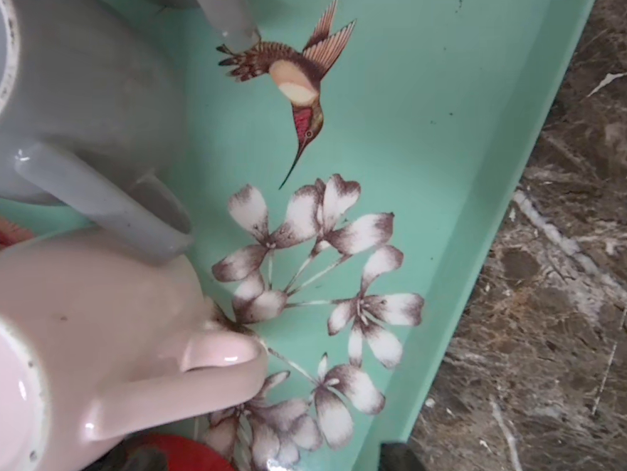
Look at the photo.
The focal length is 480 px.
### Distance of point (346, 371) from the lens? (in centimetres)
around 22.6 cm

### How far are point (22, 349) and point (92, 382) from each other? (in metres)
around 0.022 m

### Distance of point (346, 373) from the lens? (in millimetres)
around 226 mm

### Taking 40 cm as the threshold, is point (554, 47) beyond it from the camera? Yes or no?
no

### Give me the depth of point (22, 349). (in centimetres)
around 11.9 cm

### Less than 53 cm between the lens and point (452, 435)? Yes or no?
yes

